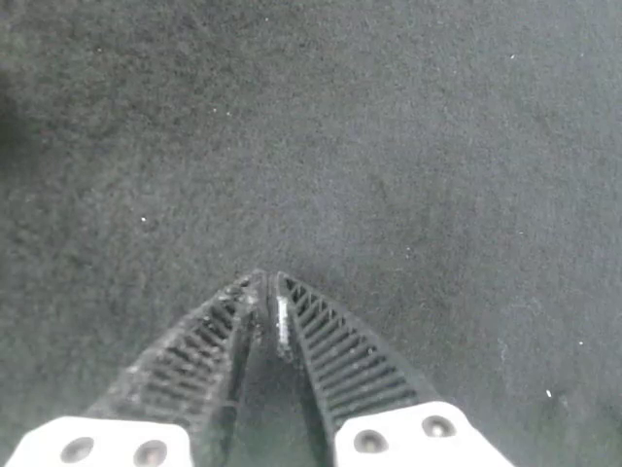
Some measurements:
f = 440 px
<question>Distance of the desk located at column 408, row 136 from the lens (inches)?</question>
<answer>7 in</answer>
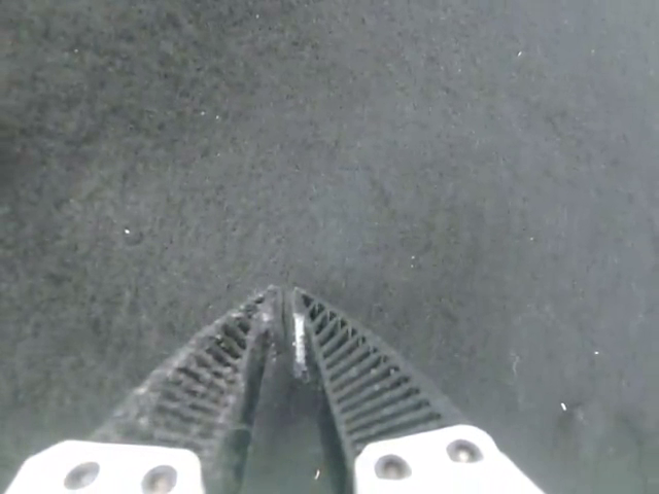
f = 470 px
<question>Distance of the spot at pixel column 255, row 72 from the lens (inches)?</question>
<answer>7 in</answer>
